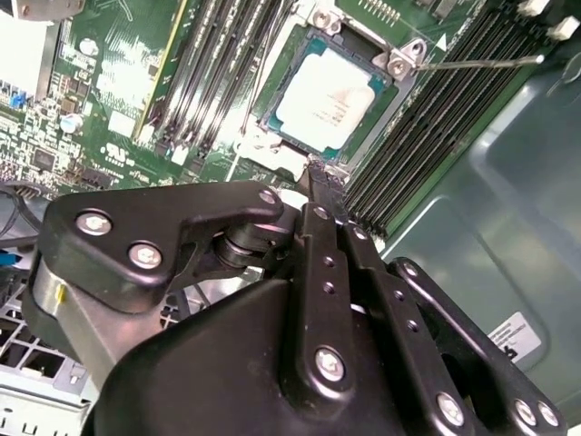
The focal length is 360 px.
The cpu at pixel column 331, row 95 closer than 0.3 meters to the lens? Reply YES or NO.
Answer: YES
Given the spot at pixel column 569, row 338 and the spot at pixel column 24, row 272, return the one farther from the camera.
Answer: the spot at pixel column 24, row 272
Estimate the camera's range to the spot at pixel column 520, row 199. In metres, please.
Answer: 0.171 meters
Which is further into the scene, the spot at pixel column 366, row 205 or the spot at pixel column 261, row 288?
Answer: the spot at pixel column 366, row 205
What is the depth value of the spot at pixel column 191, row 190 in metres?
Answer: 0.098 meters
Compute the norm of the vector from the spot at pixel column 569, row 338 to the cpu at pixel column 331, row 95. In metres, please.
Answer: 0.147 meters
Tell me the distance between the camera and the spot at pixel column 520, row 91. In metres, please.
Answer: 0.197 meters
